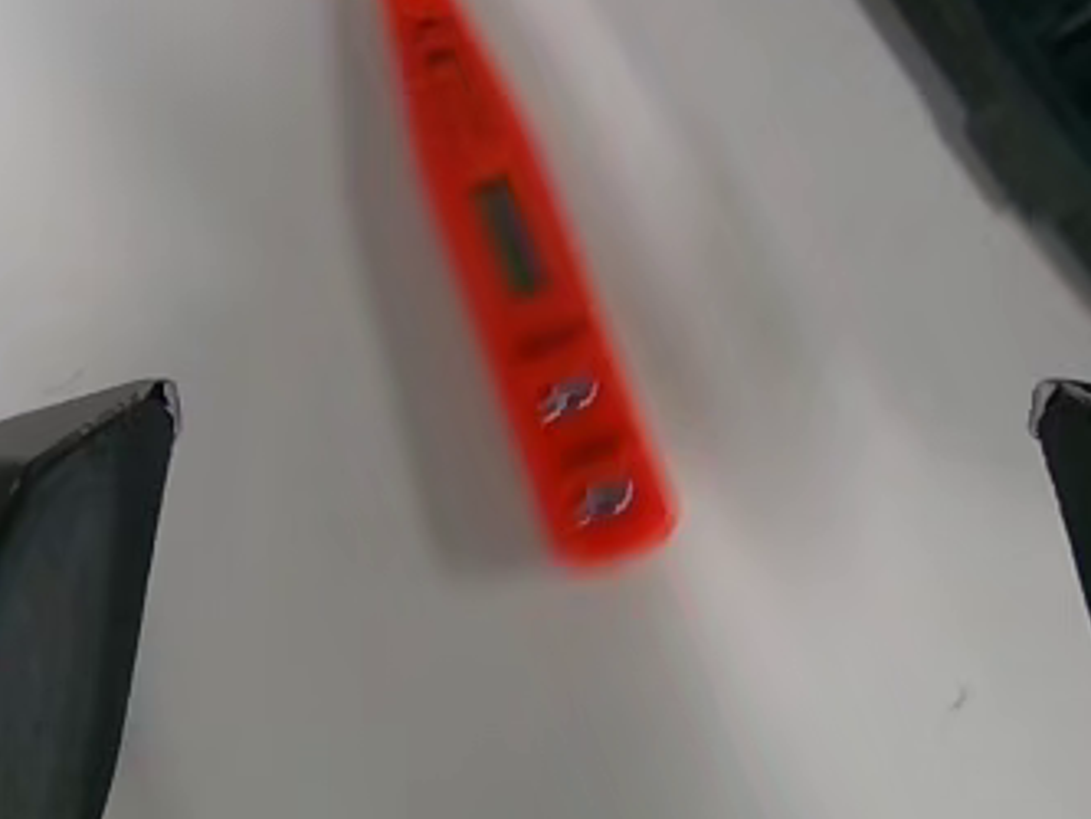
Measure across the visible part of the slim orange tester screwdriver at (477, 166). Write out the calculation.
Physical size ≈ 1.5 cm
Opposite edges: (428, 184), (537, 146)
Size in pixels = √((537 − 428)² + (184 − 146)²) = 115 px
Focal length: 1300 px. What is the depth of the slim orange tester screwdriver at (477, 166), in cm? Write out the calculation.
Distance = focal length × physical size / size in pixels = 1300 × 1.5 / 115 = 17.0 cm
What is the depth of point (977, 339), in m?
0.177
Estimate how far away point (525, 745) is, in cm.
16.7
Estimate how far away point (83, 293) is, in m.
0.173
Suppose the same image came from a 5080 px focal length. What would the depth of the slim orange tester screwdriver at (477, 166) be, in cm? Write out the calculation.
Distance = focal length × physical size / size in pixels = 5080 × 1.5 / 115 = 66.3 cm
